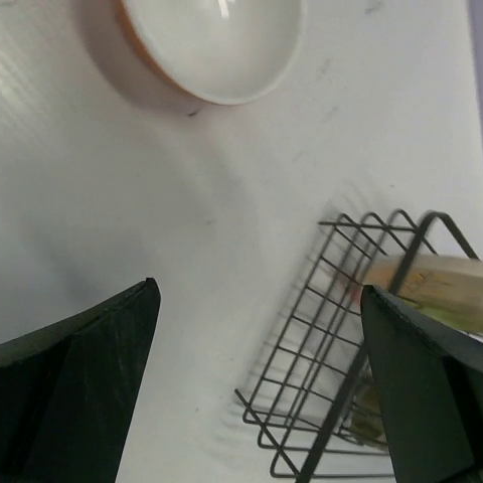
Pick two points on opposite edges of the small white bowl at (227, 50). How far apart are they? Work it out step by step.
Actual span ≈ 9.7 cm
Edge pixels: (138, 52), (296, 52)
Span in pixels = 296 - 138 = 158 px
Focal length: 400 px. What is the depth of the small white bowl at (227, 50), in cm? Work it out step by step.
Distance = focal length × actual span / span in pixels = 400 × 9.7 / 158 = 24.6 cm
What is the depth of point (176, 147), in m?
0.27
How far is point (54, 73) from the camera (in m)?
0.21
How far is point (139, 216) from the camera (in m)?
0.26
